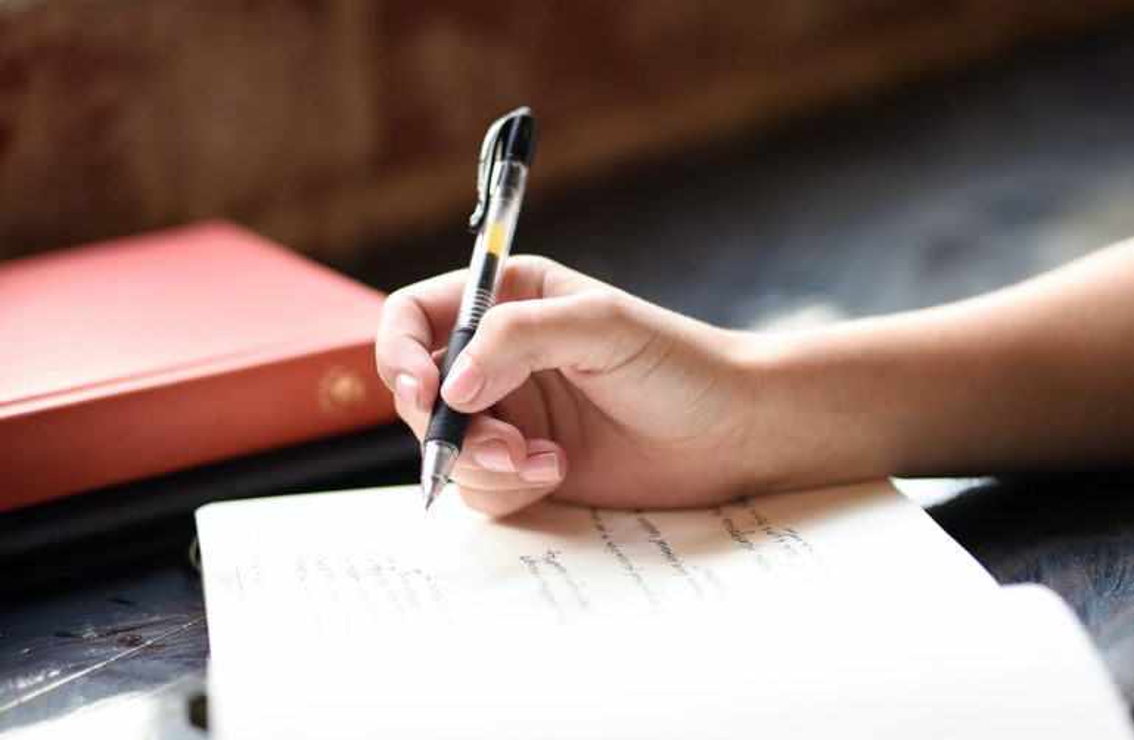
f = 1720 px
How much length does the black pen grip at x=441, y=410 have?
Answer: I'd guess 35 millimetres.
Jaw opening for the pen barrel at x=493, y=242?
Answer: I'd estimate 12 millimetres.
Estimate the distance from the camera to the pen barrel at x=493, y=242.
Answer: 567 millimetres or so.
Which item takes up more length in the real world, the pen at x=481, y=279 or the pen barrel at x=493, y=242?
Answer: The pen is bigger.
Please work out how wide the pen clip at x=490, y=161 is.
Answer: 5 millimetres
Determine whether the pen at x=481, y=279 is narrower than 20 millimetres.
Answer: yes
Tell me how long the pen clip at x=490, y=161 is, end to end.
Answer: Probably 44 millimetres.
